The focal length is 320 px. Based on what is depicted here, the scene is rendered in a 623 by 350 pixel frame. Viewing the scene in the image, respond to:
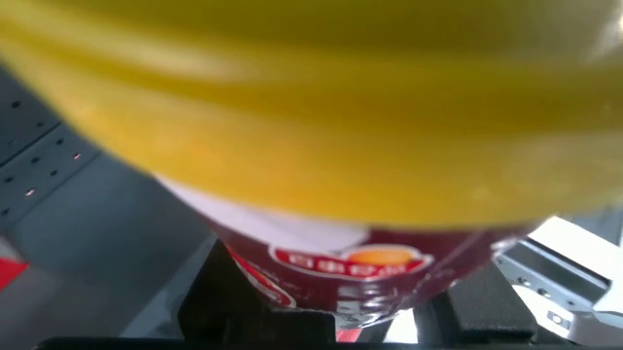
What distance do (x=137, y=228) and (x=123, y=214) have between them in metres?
0.023

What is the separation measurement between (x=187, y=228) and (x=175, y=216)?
1.8 centimetres

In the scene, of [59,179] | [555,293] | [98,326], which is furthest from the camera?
[555,293]

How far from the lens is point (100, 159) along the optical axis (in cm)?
33.3

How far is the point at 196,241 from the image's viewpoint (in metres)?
0.295

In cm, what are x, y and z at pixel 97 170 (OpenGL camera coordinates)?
(-21.5, 0.9, -32.7)

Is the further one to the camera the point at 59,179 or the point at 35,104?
the point at 59,179

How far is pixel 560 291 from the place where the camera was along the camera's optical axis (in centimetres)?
37.1

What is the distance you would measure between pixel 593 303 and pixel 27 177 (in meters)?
0.594

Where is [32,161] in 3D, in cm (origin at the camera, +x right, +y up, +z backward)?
(-24.6, 1.6, -28.6)

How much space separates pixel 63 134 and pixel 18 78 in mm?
60

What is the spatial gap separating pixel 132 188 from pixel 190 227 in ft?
0.246

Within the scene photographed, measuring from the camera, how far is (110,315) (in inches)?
10.35

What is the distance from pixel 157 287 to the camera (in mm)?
275

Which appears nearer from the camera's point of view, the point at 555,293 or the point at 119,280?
the point at 119,280

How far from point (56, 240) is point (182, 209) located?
0.111 metres

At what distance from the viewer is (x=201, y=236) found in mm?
297

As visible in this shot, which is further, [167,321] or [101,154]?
[101,154]

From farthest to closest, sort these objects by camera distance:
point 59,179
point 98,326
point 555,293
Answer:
point 555,293 → point 59,179 → point 98,326

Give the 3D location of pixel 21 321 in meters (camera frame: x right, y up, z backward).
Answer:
(-0.230, -0.113, -0.259)

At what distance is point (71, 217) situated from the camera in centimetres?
30.2

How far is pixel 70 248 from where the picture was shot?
288 millimetres

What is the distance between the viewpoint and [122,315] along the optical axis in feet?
0.863
